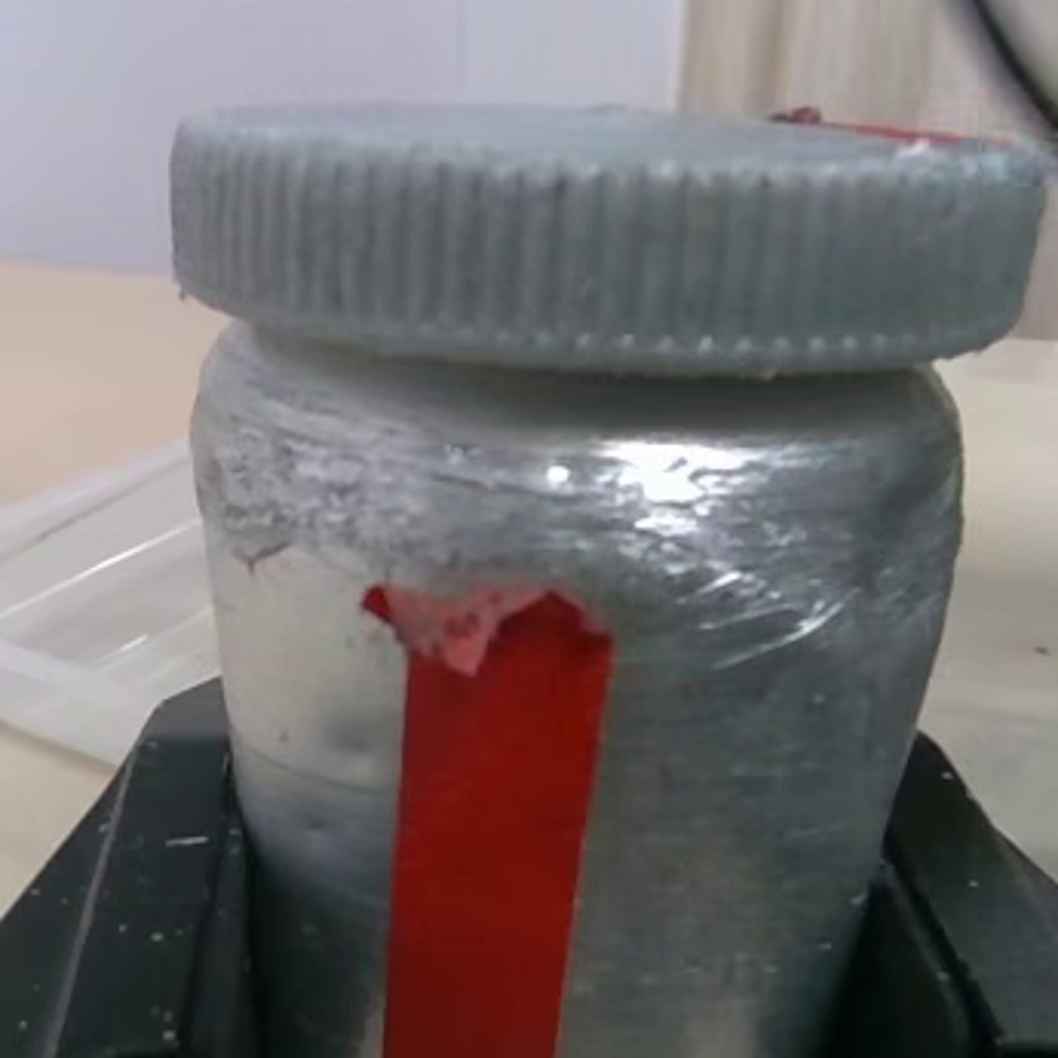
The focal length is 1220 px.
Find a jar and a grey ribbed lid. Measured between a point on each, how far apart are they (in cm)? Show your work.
Jar: pixel (694, 814), depth ≈ 6.0 cm
Grey ribbed lid: pixel (605, 216), depth ≈ 5.3 cm
Gap in the image plane ≈ 2.8 cm
Depth gap = 6.0 - 5.3 = 0.7 cm
Total distance = sqrt(gap in the image plane^2 + depth gap^2) = sqrt(2.8^2 + 0.7^2) = 2.9 cm
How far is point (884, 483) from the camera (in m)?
0.059
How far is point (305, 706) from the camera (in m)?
0.064
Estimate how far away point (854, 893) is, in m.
0.067
